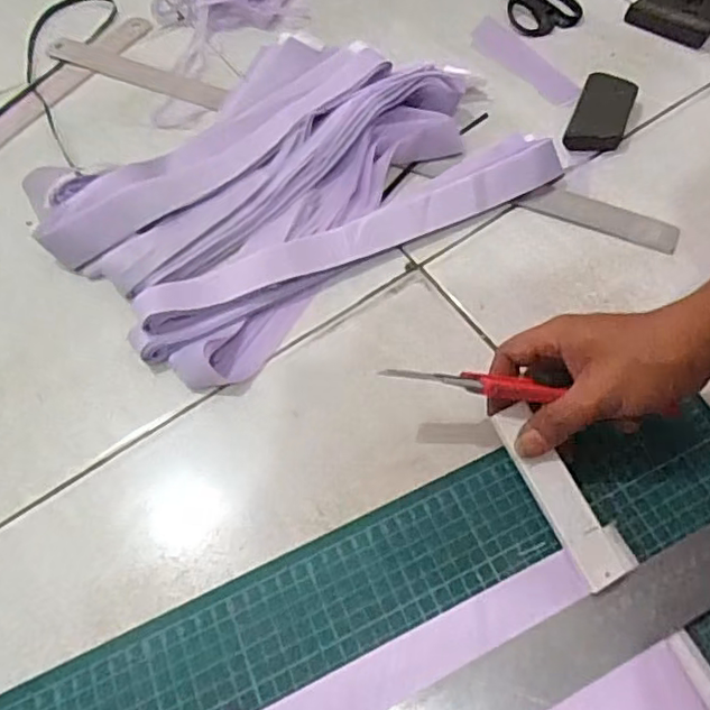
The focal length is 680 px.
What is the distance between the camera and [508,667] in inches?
15.50

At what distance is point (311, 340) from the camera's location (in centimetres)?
50.9

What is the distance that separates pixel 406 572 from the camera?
42.6 centimetres

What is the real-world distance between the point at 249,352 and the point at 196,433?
0.220ft

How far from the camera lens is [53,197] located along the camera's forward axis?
0.536m

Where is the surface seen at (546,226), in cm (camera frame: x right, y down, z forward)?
(15.9, -10.7, 54.3)

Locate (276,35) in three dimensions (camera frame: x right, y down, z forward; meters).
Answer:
(-0.080, -0.324, 0.664)

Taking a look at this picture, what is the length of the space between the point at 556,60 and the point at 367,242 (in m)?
0.302

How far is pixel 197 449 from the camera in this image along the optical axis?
0.473 meters

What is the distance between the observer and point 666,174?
559mm

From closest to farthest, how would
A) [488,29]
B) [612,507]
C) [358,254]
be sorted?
[612,507]
[358,254]
[488,29]

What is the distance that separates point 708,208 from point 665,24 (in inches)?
9.61

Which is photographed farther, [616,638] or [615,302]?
[615,302]

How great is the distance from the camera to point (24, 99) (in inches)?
24.83

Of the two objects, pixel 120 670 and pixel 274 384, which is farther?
pixel 274 384

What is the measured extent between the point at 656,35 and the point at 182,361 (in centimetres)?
56.1

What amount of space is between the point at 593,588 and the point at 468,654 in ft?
0.270

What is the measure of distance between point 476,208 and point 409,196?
56 millimetres

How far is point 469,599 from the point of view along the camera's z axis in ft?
1.341

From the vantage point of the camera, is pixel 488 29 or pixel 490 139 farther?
pixel 488 29

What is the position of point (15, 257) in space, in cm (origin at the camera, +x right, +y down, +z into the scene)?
(-27.0, -8.0, 55.7)

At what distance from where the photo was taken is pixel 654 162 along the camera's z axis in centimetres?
56.6

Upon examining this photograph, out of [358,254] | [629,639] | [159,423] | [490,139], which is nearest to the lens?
[629,639]
